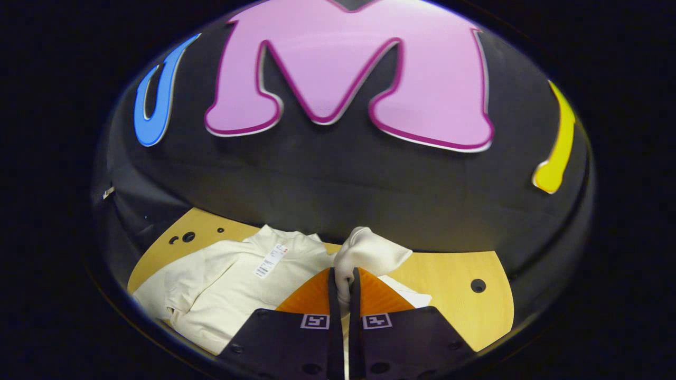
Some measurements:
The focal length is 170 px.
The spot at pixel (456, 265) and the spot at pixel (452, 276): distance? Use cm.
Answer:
4.5 centimeters
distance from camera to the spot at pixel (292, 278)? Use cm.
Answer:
31.2 centimeters
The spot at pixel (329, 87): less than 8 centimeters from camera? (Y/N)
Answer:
N
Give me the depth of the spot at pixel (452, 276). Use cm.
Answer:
30.8 centimeters
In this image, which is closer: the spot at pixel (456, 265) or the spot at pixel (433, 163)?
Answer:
The spot at pixel (433, 163)
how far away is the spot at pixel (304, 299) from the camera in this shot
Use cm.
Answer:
8.4 centimeters
